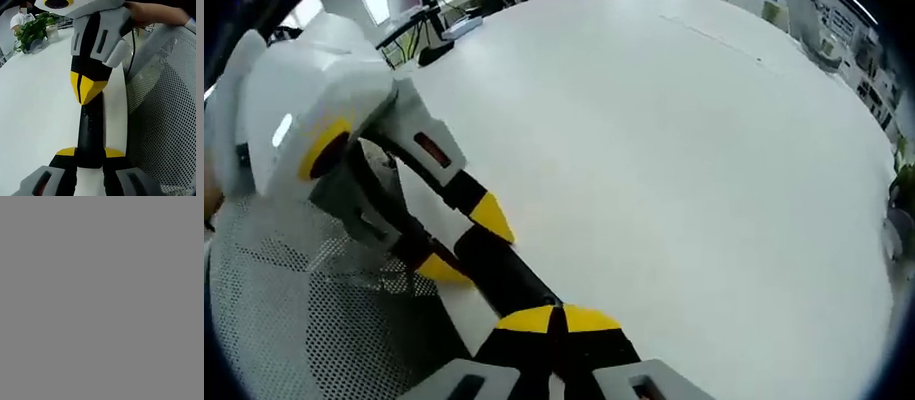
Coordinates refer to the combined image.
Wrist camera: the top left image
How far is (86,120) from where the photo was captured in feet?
0.453

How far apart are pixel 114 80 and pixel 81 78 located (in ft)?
0.375

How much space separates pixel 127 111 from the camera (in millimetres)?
162

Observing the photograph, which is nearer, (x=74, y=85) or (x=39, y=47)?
(x=74, y=85)

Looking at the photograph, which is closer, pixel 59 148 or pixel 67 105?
pixel 59 148

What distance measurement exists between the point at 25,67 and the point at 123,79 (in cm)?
42.0

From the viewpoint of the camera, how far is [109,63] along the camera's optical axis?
0.263 ft

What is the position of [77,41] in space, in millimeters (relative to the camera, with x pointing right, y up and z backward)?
(-26, 80, -100)

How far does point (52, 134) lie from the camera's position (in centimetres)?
13.1

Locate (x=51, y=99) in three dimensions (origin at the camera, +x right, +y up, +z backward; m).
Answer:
(-0.104, -0.003, -0.174)

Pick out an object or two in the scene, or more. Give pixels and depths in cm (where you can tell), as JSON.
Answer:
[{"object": "green potted plant", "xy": [33, 30]}, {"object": "grey mesh chair", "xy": [172, 110]}, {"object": "black remote control", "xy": [90, 136], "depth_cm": 12.2}, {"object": "white table", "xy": [25, 114], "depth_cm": 14.9}]

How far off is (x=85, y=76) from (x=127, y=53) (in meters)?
0.057

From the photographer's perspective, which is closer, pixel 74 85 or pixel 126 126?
pixel 74 85

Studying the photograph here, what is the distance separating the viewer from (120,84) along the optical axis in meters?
0.200

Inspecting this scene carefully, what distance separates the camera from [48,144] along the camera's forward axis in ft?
0.389

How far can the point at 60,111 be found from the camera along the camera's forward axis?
159mm

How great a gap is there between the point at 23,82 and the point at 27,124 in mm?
173

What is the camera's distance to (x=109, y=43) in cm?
6.9
